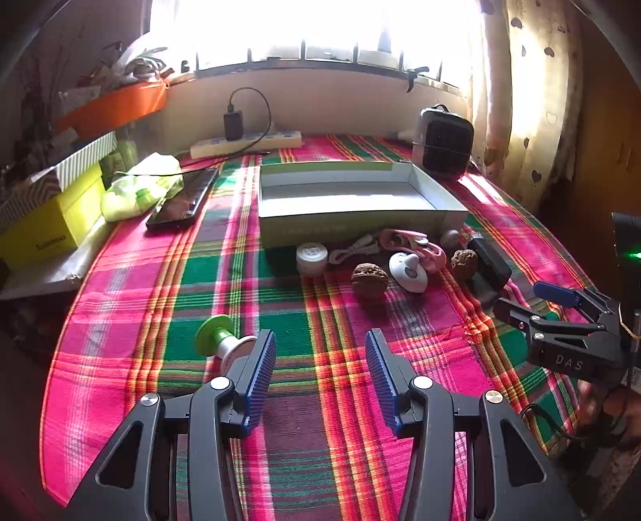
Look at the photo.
Camera-to-pale green bag at (140, 188) range? Use a full sentence.
=> In camera coordinates, the pale green bag at (140, 188) has a depth of 26.7 cm.
Does the small white jar at (311, 258) measure wider than 1.1 cm across?
=> Yes
Can you tell how far the open green-sided box at (353, 224) is from the camera? Use a full sentence.
=> The distance from the camera to the open green-sided box at (353, 224) comes out to 23.4 cm.
How much distance separates the camera from the charger at (233, 125)? Use a full sentence.
=> The z-distance from the camera to the charger at (233, 125) is 44.5 cm.
If you measured from the camera, would the small white jar at (311, 258) or the green-and-white spool at (222, 341) be closer? Use a full sentence.
=> Depth-wise, of the small white jar at (311, 258) and the green-and-white spool at (222, 341), the nearer is the green-and-white spool.
